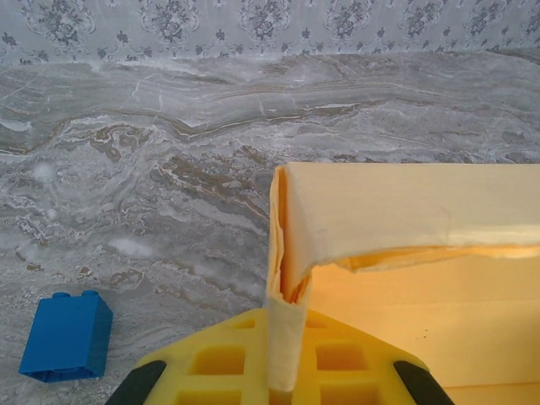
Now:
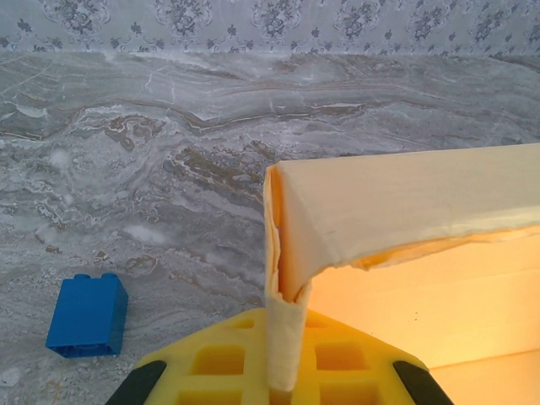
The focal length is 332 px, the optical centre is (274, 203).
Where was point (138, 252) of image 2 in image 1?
[124, 266]
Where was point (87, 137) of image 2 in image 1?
[72, 149]
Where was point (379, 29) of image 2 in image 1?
[371, 27]
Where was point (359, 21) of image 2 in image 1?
[349, 20]
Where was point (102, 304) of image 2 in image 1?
[81, 324]
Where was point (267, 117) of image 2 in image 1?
[258, 121]
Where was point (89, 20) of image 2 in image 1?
[74, 31]
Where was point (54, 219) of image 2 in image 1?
[36, 235]
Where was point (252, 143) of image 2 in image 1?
[242, 148]
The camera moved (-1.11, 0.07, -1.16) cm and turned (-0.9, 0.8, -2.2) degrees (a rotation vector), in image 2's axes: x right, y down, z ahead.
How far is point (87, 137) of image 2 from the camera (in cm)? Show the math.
Match in image 1: (72, 149)
Lens distortion: small
Corrected for the turn = (72, 149) rotated by (0.9, -0.8, 2.2) degrees = (67, 135)
Disparity in x = 67 - 87 = -20 px
Pixels from centre = 67 - 274 = -207 px
Depth = (focal length · move right - pixels from centre · move ahead) / disparity = (332 · (-1.11) - (-207) · (-1.16)) / (-20) = (-368.52 - 240.12) / (-20) = -608.64 / (-20) = 30.4 cm
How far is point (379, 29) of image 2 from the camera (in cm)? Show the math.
Match in image 1: (371, 27)
Lens distortion: small
Corrected for the turn = (371, 27) rotated by (0.9, -0.8, 2.2) degrees = (374, 25)
Disparity in x = 374 - 379 = -5 px, too small to triangulate
Depth by eye ≈ 47.3 cm
